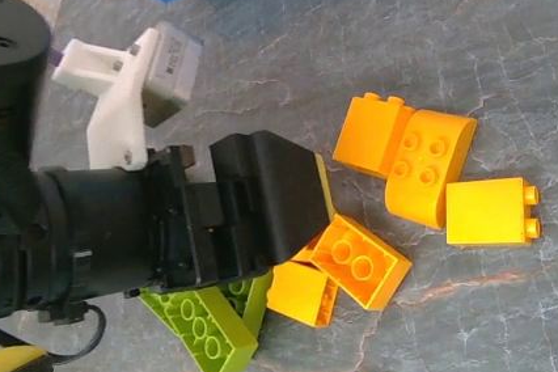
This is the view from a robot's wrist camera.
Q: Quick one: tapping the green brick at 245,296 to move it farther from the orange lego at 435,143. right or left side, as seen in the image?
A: Right.
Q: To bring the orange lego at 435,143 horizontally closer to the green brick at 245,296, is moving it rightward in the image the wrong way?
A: Yes.
